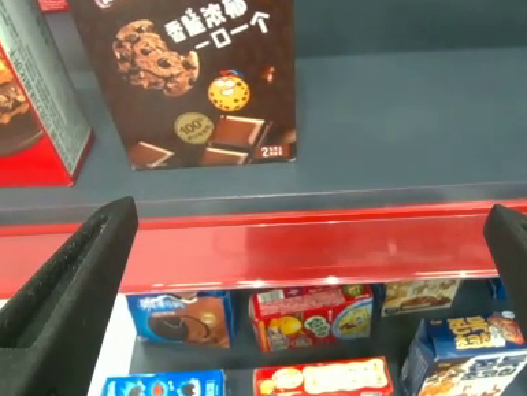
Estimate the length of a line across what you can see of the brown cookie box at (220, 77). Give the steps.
Physical span ~ 8.7 cm
Edges: (96, 80), (295, 76)
Span in the image = sqrt((295 - 96)**2 + (80 - 76)**2) = 199 px
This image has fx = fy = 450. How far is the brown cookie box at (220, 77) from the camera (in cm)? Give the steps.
Depth = focal length * physical span / span in the image = 450 * 8.7 / 199 = 19.7 cm
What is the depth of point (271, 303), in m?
0.511
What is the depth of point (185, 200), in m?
0.219
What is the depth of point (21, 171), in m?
0.222
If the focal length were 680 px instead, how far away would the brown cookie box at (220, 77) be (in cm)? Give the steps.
Depth = focal length * physical span / span in the image = 680 * 8.7 / 199 = 29.7 cm
